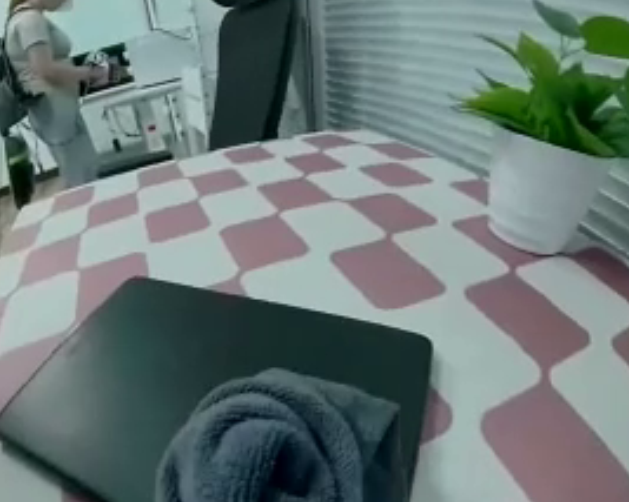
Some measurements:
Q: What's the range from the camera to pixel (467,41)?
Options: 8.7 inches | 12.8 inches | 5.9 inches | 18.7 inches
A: 18.7 inches
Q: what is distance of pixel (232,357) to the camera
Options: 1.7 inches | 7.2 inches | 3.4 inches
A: 7.2 inches
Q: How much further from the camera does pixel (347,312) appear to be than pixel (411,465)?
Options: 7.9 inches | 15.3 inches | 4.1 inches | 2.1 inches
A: 4.1 inches
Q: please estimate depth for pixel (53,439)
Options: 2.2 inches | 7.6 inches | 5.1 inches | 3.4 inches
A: 5.1 inches
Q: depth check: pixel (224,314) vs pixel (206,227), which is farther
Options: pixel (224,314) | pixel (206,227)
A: pixel (206,227)
